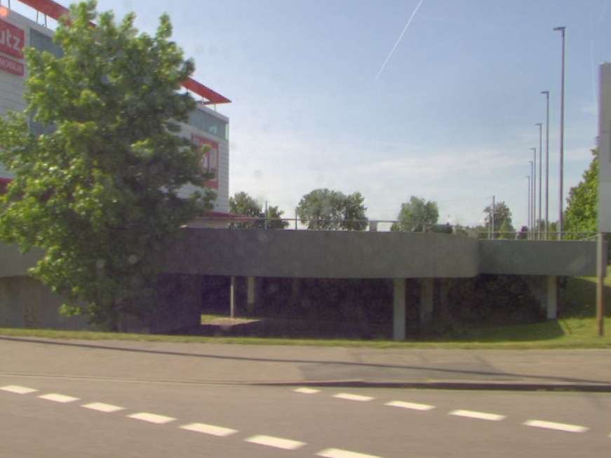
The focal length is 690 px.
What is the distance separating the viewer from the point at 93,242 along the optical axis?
633 inches

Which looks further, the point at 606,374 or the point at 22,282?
the point at 22,282

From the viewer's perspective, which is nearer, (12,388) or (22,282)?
(12,388)

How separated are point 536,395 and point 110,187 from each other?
9.71 meters

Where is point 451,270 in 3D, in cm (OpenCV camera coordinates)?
(429, 123, 2159)

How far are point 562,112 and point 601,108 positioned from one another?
2652cm

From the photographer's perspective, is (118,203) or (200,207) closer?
(118,203)

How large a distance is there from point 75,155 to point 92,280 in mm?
3081

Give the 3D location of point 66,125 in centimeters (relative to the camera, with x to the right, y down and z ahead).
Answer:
(-519, -215, 1444)

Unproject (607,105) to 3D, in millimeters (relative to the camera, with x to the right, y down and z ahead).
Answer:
(7640, -3039, 19322)

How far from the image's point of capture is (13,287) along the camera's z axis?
72.0 feet

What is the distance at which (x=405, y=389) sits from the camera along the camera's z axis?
8505 millimetres

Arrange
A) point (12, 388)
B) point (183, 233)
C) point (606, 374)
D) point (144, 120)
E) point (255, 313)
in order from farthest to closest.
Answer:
point (255, 313) > point (183, 233) > point (144, 120) > point (606, 374) > point (12, 388)

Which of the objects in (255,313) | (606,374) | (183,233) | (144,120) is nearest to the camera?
(606,374)

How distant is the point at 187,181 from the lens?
16749mm

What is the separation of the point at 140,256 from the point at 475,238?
13393 millimetres

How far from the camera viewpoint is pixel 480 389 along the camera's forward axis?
8.49m

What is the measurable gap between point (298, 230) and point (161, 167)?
424 centimetres

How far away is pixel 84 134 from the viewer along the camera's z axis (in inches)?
580

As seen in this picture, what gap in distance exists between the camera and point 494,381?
28.5 ft

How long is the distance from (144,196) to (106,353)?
730 centimetres

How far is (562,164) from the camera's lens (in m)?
44.4

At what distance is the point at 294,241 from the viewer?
62.5 ft
